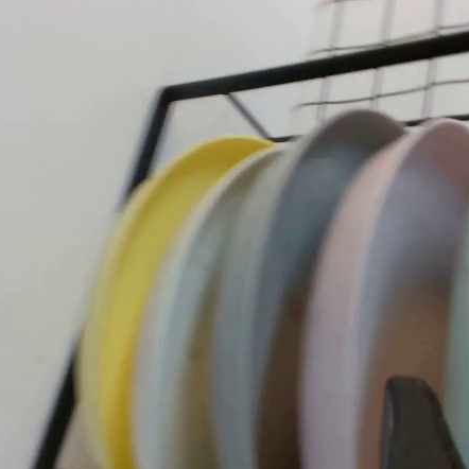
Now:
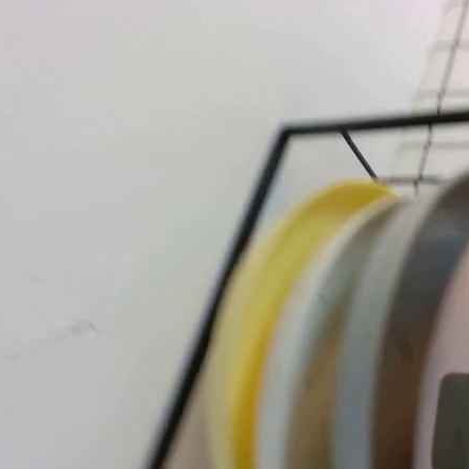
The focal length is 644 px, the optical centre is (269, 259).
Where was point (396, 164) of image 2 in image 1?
[292, 127]
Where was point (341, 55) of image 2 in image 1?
[222, 13]
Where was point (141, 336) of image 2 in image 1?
[16, 326]
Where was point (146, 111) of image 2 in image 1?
out of view
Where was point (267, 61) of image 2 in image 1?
[139, 19]
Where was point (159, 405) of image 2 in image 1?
[46, 399]
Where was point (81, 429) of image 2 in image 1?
out of view
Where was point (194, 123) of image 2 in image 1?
[58, 89]
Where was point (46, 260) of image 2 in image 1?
out of view
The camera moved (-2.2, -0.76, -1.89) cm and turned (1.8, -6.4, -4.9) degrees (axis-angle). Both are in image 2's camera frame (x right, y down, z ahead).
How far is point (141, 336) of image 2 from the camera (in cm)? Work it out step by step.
Match in image 1: (16, 326)
Lens distortion: small
With the camera's turn undone = (16, 326) rotated by (-1.8, 6.4, 4.9) degrees = (90, 326)
Parallax in x = 90 - 141 = -51 px
Pixels from centre = 90 - 269 = -179 px
Depth = (focal length · move right - pixels from centre · move ahead) / parallax = (644 · (-2.2) - (-179) · (-1.89)) / (-51) = (-1416.8 - 338.31) / (-51) = -1755.11 / (-51) = 34.4 cm
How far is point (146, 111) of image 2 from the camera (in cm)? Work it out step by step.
Match in image 1: out of view, so can't triangulate
Depth by eye ≈ 35.6 cm
